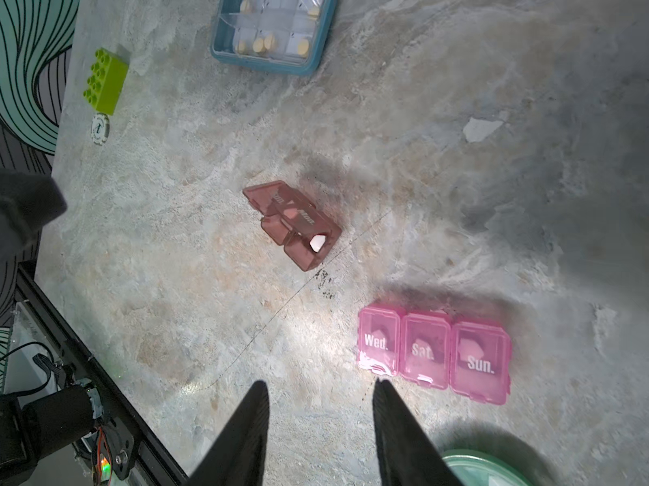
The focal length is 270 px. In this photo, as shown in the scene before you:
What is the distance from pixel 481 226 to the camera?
176 millimetres

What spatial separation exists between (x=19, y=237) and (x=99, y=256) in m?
0.347

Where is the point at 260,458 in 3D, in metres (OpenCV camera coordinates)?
(-0.020, 0.061, 0.083)

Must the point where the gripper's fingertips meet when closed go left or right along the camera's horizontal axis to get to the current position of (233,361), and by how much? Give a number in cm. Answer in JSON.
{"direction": "left", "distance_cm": 8.4}

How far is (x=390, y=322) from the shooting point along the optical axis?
0.176m

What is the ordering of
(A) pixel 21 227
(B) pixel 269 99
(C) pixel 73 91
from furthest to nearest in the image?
(C) pixel 73 91
(B) pixel 269 99
(A) pixel 21 227

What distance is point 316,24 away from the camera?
8.11 inches

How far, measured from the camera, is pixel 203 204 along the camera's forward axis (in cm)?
27.3

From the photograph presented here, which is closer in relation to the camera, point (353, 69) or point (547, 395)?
point (547, 395)

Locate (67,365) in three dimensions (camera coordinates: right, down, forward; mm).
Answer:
(-372, 166, 378)

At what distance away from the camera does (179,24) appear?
0.939 feet

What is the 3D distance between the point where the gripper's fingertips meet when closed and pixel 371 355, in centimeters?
9.4

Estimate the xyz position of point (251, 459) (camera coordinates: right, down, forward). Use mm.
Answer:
(-20, 55, 74)

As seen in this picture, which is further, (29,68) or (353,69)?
(29,68)

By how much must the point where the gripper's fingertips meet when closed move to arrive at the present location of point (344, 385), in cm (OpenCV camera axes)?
(1.9, 5.3, 11.8)

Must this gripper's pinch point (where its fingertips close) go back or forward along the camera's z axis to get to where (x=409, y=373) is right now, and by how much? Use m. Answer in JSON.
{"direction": "forward", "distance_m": 0.075}

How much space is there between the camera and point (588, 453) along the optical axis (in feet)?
0.517

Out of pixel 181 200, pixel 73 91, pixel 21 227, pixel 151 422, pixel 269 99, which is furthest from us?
pixel 73 91

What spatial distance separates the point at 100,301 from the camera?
0.360m

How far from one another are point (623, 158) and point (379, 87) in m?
0.141

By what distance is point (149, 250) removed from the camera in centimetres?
31.1

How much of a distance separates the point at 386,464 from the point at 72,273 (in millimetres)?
509

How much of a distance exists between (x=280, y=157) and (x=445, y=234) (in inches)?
5.61

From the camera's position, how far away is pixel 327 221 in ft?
0.704

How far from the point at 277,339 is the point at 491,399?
157mm

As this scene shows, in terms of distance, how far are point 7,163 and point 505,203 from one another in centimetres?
67.5

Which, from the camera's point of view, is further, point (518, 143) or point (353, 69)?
point (353, 69)
